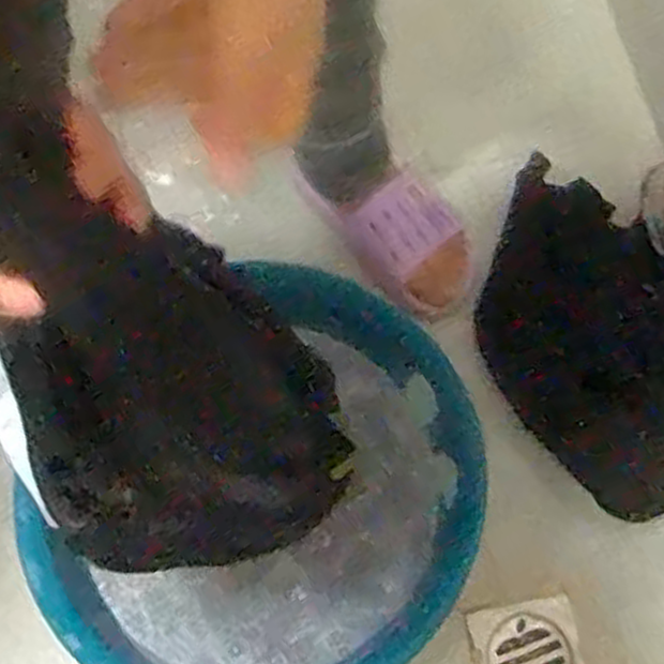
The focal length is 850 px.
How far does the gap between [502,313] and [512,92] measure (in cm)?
27.8

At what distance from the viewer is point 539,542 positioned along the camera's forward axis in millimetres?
786

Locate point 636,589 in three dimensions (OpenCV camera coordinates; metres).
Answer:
(0.279, 0.236, 0.773)

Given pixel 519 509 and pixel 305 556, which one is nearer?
pixel 305 556

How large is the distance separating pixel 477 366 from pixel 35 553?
434 mm

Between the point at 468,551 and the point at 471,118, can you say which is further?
the point at 471,118

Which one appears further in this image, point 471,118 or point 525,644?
point 471,118

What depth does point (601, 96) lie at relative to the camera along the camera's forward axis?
944mm

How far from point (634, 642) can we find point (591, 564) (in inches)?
2.93

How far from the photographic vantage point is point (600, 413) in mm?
789

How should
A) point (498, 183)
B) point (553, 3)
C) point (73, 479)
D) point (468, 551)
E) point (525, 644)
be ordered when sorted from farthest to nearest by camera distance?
point (553, 3) > point (498, 183) > point (525, 644) > point (468, 551) > point (73, 479)

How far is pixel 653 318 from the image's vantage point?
2.553 feet

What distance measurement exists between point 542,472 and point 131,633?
0.397m

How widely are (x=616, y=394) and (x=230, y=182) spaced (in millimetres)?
455

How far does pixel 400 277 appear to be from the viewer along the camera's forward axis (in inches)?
33.49

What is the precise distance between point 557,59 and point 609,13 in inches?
3.15

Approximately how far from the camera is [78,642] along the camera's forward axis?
2.115 ft

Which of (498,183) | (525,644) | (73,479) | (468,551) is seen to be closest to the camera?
(73,479)

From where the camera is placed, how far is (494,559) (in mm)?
780

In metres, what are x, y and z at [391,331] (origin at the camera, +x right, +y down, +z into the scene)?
(0.050, 0.000, 0.718)

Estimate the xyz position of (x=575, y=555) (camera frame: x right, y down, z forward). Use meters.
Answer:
(0.225, 0.207, 0.782)

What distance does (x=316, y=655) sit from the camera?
68.7 centimetres

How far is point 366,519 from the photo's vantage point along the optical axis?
2.406ft
